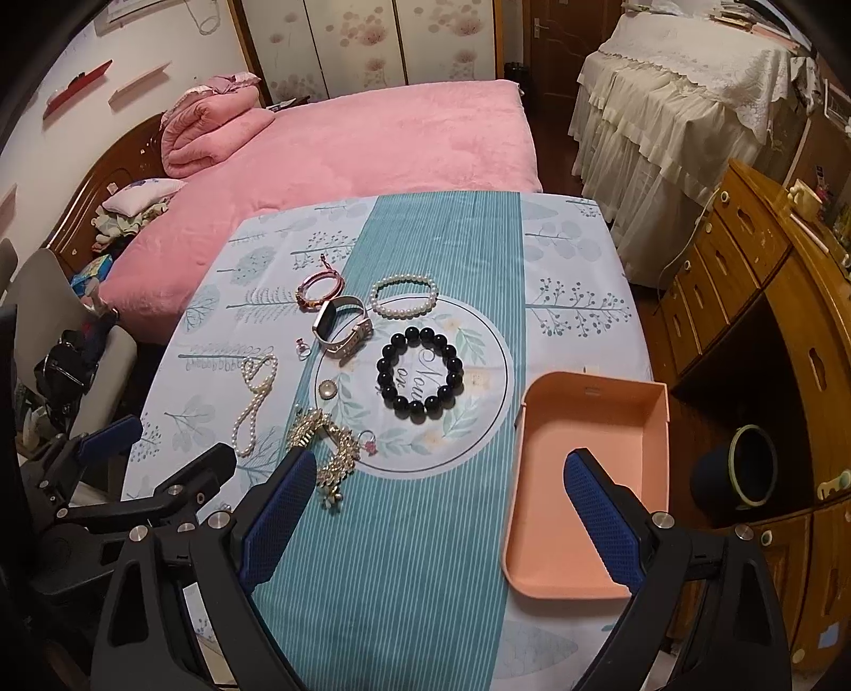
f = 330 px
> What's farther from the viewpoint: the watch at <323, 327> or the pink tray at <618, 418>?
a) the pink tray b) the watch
b) the watch
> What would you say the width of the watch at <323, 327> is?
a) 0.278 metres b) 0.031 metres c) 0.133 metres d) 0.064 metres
d) 0.064 metres
